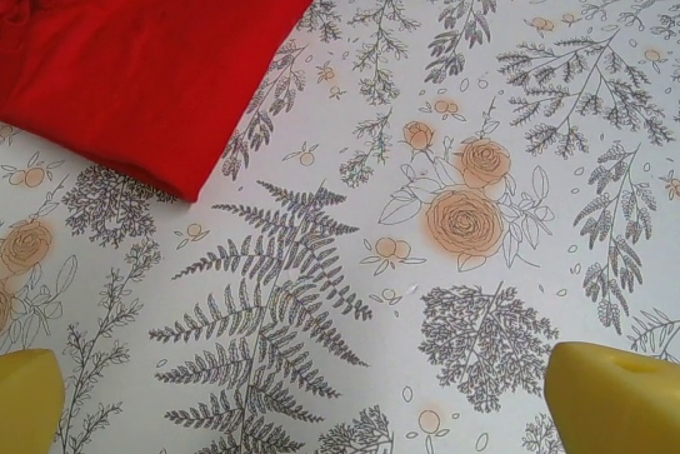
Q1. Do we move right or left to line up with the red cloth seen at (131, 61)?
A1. Left.

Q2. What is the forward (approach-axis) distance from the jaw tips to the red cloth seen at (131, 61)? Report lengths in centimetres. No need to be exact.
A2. That'd be 23 centimetres.

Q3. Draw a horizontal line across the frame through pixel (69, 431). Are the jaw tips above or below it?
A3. The jaw tips appear above pixel (69, 431) in the frame.

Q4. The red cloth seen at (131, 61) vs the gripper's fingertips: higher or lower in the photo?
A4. In the photo, the red cloth seen at (131, 61) appears higher than the gripper's fingertips.

